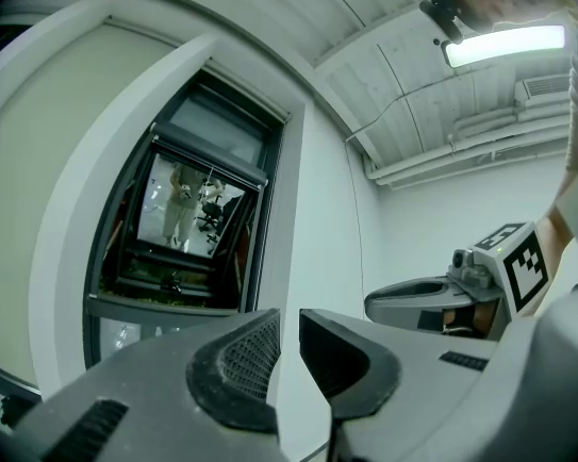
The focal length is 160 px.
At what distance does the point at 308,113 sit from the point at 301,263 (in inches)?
42.66

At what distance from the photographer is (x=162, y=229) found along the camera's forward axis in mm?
1057

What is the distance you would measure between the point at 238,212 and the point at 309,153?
0.618 metres

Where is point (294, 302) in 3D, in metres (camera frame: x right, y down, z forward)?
(0.022, 0.317, 0.672)

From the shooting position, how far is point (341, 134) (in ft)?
4.762

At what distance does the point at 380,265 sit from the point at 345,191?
36.05 inches

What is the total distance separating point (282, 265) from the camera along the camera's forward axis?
73.3 cm

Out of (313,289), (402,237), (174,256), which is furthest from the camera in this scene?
(402,237)

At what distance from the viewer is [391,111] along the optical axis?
3.909 ft

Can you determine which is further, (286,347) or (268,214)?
(268,214)

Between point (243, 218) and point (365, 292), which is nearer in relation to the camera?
point (243, 218)

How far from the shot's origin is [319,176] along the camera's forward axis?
3.247 ft

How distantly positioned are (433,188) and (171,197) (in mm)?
2574

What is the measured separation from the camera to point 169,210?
3.559 ft

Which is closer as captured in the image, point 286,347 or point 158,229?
point 286,347

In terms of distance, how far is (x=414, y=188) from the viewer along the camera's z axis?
1617 mm

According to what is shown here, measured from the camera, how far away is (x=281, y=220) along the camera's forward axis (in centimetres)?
84.0

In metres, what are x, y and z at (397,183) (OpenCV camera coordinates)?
(1.329, -0.587, 1.706)

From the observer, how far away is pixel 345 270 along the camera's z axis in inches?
39.84

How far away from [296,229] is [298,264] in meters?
0.165

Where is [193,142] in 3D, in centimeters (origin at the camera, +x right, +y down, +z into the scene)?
(-49.5, -45.8, 70.0)

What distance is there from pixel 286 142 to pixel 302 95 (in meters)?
0.468

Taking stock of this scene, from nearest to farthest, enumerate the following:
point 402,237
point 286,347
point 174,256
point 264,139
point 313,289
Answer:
point 286,347
point 313,289
point 174,256
point 264,139
point 402,237
